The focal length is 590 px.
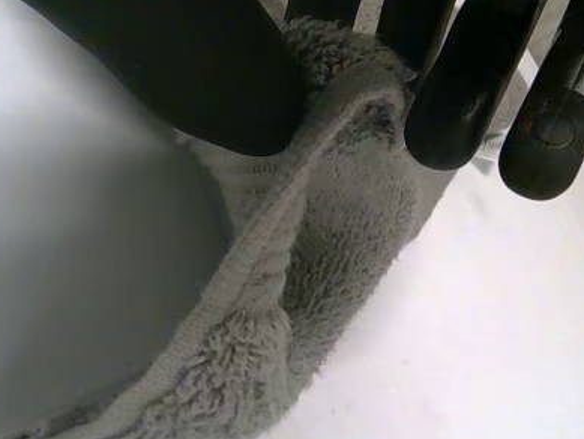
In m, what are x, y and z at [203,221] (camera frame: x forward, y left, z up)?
(0.197, 0.028, 0.000)

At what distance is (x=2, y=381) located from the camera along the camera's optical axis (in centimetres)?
13.9

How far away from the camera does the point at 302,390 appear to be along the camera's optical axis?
0.617ft

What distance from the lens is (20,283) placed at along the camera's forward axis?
5.97 inches

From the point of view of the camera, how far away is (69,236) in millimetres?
165

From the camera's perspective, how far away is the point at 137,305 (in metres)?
0.168

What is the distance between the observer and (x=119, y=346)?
0.523 ft

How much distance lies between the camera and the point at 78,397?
0.146 m

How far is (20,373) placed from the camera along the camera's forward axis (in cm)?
14.2

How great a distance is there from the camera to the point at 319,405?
0.626 feet
